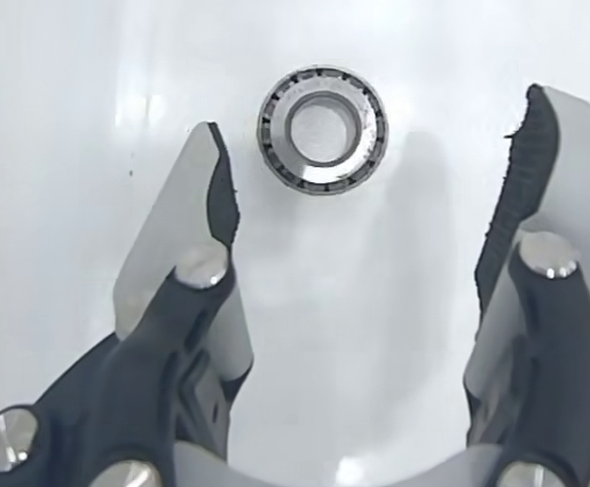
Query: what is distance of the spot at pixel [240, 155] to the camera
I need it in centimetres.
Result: 17.2
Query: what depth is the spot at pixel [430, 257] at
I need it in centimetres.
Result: 17.5
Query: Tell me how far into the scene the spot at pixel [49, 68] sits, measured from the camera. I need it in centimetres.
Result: 17.0
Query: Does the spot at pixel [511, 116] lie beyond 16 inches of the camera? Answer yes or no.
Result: No
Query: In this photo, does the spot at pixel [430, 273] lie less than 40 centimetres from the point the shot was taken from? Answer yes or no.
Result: Yes
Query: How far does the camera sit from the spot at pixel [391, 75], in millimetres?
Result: 166
